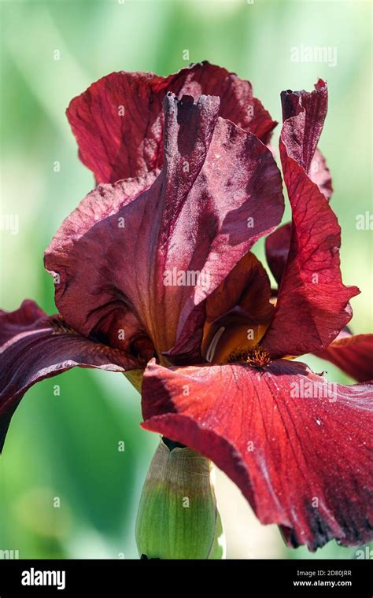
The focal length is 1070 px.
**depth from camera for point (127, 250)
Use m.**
0.296 m

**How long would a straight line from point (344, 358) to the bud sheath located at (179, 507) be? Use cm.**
9.2 cm

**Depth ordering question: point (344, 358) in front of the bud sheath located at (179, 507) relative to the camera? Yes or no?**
no

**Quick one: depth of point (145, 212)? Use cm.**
29.3 cm

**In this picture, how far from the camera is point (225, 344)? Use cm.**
30.6 cm

